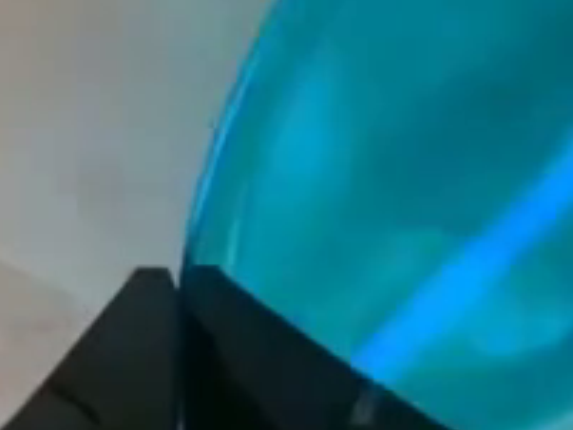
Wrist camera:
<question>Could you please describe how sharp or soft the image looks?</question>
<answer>Rather soft and blurry</answer>
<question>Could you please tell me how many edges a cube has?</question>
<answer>Twelve edges</answer>
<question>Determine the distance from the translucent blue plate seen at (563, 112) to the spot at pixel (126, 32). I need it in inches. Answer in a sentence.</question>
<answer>The distance from the translucent blue plate seen at (563, 112) to the spot at pixel (126, 32) is 2.6 inches.</answer>
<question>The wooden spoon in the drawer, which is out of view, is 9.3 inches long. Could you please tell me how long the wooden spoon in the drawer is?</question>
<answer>The wooden spoon is 9.3 inches long.</answer>
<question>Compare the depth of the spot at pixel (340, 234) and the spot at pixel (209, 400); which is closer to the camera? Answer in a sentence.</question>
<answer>Comparing how far the spot at pixel (340, 234) and the spot at pixel (209, 400) are from the camera, the nearer is the spot at pixel (209, 400).</answer>
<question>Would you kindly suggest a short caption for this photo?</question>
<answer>Dark gripper at a blue object's rim</answer>
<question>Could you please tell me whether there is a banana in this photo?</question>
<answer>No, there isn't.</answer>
